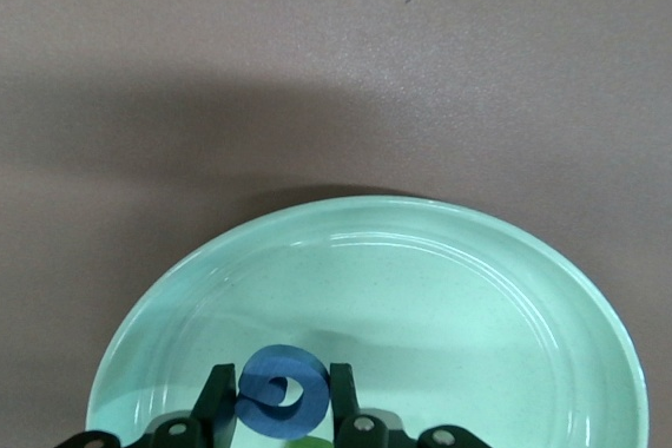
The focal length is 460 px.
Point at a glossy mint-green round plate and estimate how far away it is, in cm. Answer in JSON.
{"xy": [465, 325], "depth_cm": 16.9}
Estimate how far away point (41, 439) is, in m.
0.186
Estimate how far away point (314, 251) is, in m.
0.161
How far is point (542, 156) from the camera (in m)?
0.158
